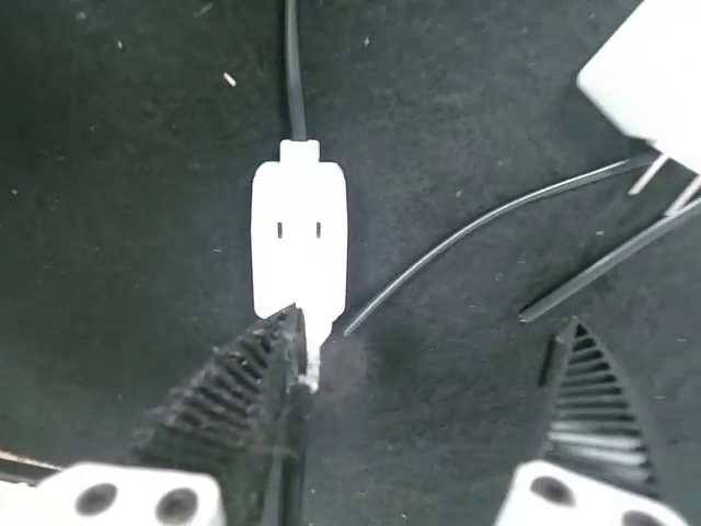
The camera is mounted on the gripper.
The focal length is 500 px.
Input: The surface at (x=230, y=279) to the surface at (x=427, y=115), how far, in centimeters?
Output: roughly 8.7cm
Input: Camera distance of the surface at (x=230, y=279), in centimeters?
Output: The depth is 17.5cm.
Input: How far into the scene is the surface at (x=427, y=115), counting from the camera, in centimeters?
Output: Maybe 15.7cm.
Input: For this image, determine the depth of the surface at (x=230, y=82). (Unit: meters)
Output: Roughly 0.151m from the viewpoint.
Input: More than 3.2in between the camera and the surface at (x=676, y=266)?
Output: yes
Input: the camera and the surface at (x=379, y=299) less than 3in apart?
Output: no
